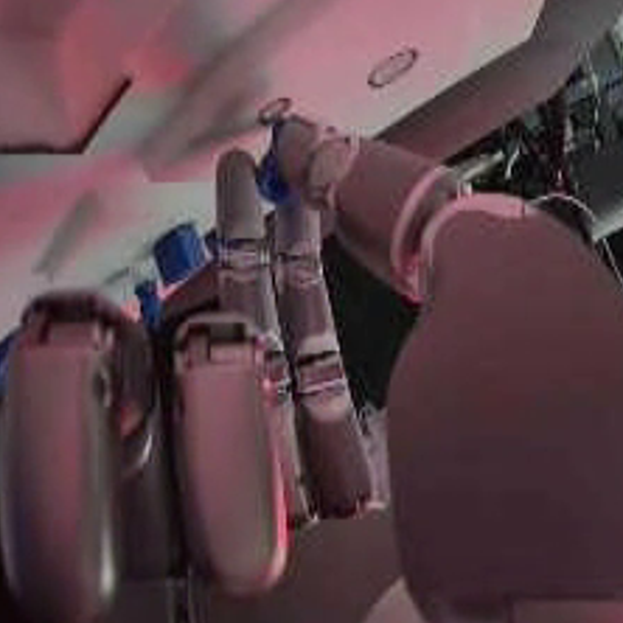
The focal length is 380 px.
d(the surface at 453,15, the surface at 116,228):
15 centimetres
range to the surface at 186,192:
15 centimetres
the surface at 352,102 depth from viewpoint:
15 centimetres
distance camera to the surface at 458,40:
14 centimetres
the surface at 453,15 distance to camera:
12 centimetres
